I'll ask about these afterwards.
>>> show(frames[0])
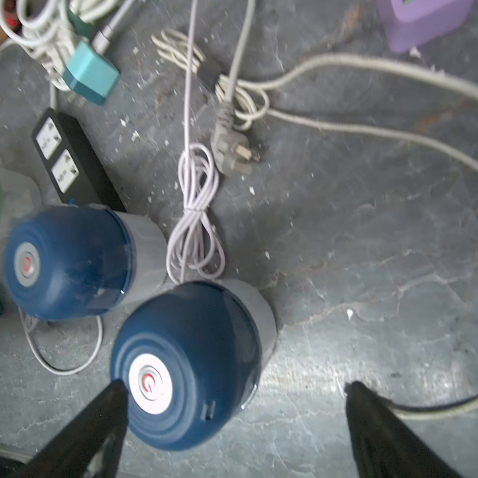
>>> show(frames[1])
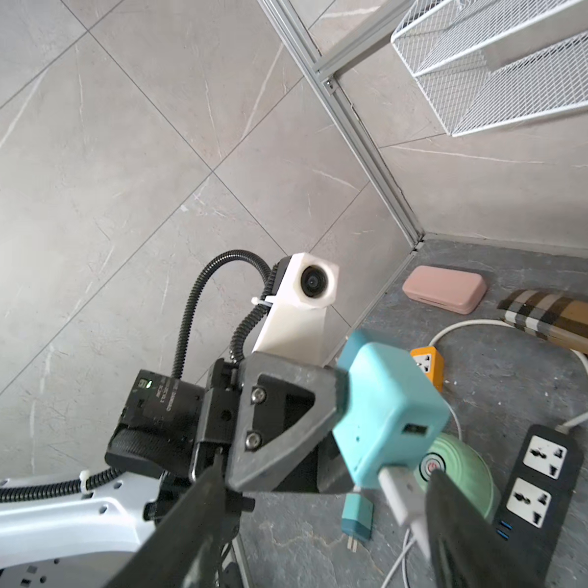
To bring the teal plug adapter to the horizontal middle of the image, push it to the left.
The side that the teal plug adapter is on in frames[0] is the left.
